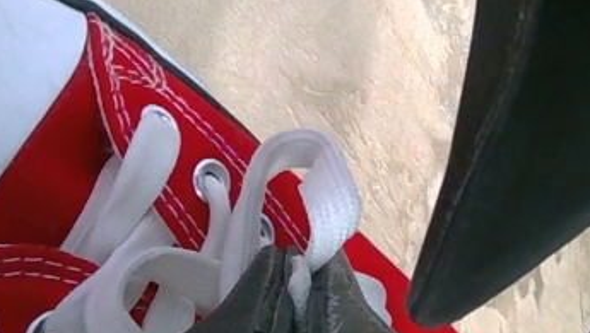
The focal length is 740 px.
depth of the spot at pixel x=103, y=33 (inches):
6
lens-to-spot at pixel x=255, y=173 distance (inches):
6
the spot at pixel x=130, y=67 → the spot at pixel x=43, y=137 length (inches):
1
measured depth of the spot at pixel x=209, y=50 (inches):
9
